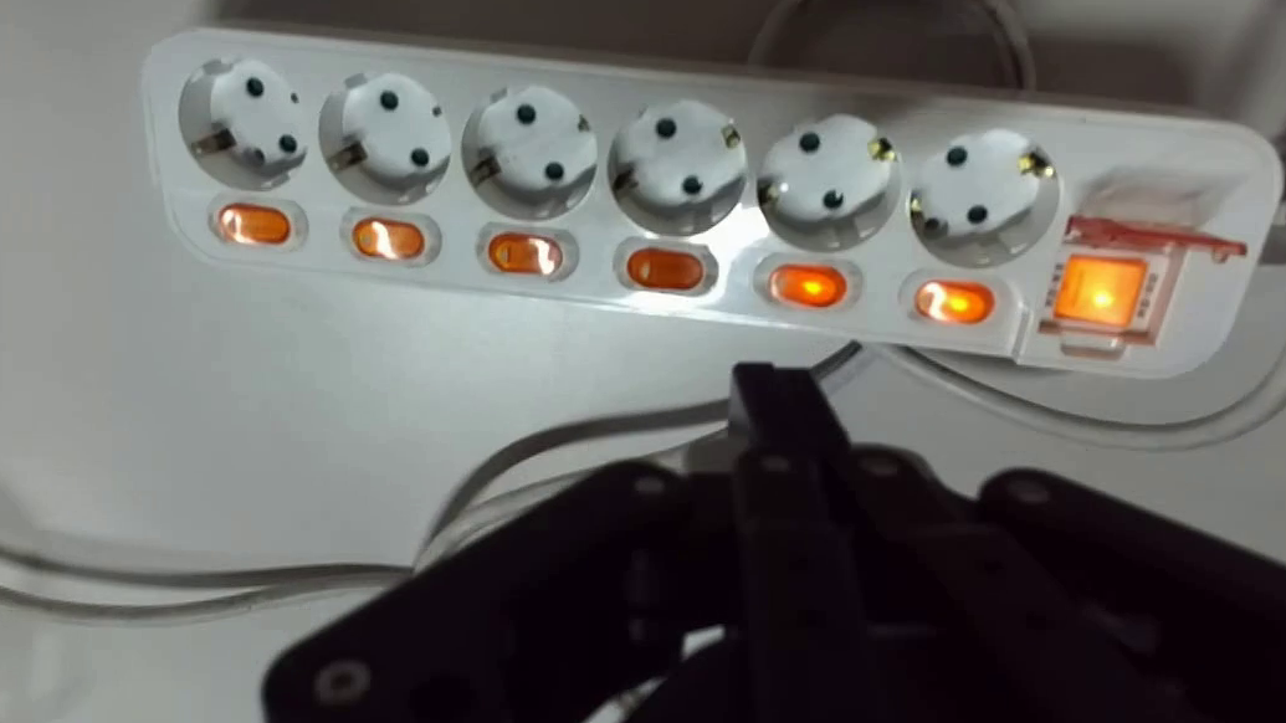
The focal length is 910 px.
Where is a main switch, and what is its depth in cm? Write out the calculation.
Position in the image: (1101, 291)
Edges: (1060, 284), (1140, 299)
Size in the image = √((1140 - 1060)² + (299 - 284)²) = 81 px
Real size ≈ 2.3 cm
Depth = focal length × real size / size in the image = 910 × 2.3 / 81 = 25.8 cm
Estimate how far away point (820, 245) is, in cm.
26.6
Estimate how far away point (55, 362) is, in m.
0.345
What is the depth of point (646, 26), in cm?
28.7
